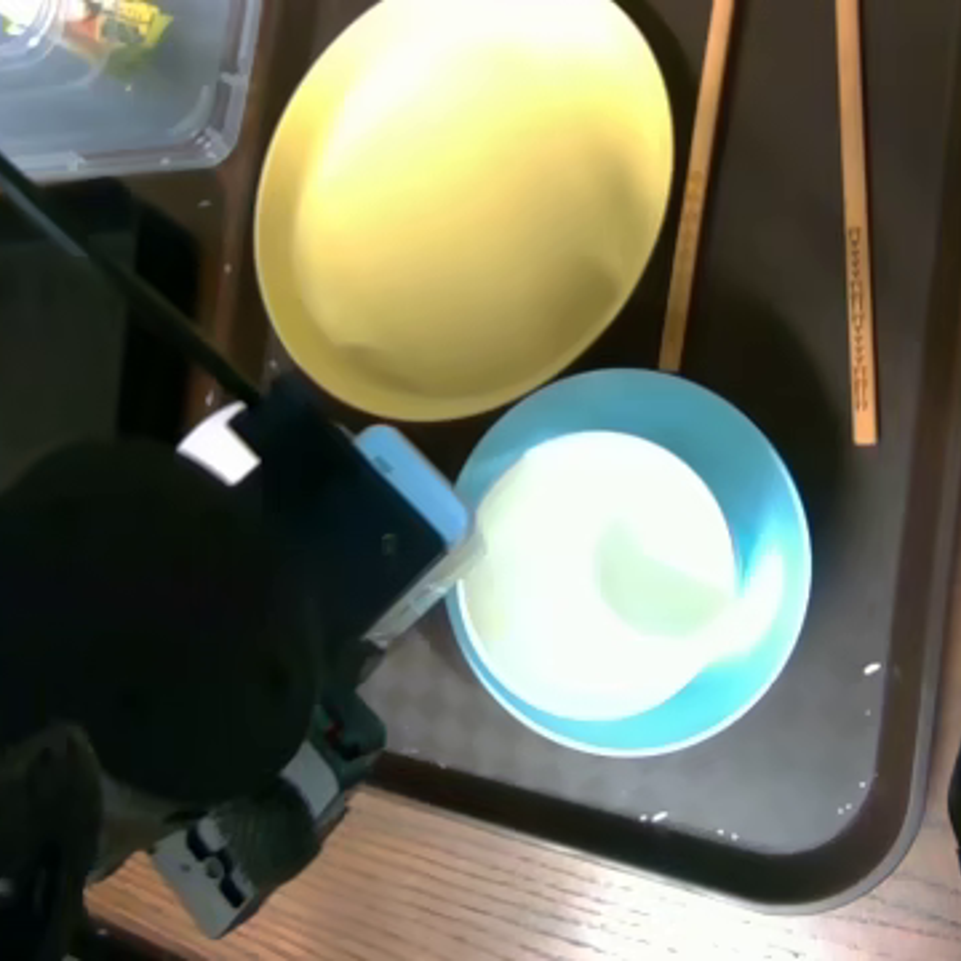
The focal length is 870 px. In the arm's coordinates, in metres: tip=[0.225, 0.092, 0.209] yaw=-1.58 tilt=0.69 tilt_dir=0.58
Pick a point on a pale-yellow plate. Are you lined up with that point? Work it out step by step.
Pale-yellow plate: at (465, 177)
Spot straight below the gripper: (756, 666)
Gap right in the picture ~ -0.118 m
Gap up in the picture ~ 0.189 m
Picture right, in the arm's axes = (cos(yaw), sin(yaw)) = (cos(-1.58), sin(-1.58)) = (-0.009, -1.000)
Picture up, in the arm's axes = (-sin(yaw), cos(yaw)) = (1.000, -0.009)
Move = gap right * picture right + gap up * picture up = -0.118 * (-0.009, -1.000) + 0.189 * (1.000, -0.009) = (0.190, 0.116) m
Goal = tip + move = (0.225, 0.092) + (0.190, 0.116) = (0.415, 0.208) m
Length of the move = sqrt(0.190**2 + 0.116**2) = 0.223 m
Lined up (within 0.02 m)? 0.223 >= 0.02, so no
